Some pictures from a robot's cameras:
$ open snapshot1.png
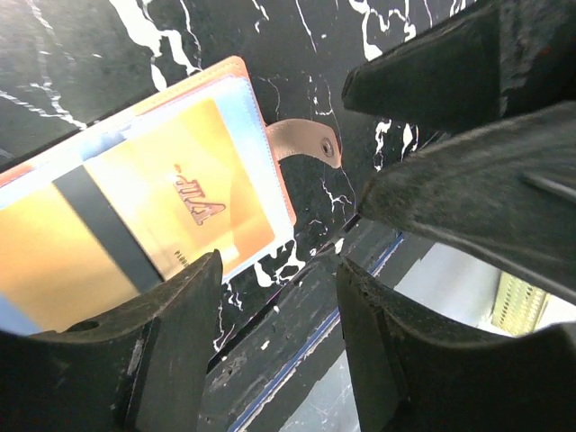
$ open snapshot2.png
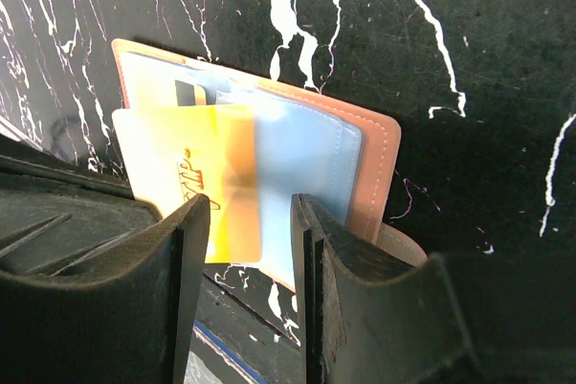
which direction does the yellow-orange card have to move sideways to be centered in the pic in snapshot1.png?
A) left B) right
B
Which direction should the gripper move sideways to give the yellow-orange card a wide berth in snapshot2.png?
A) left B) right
B
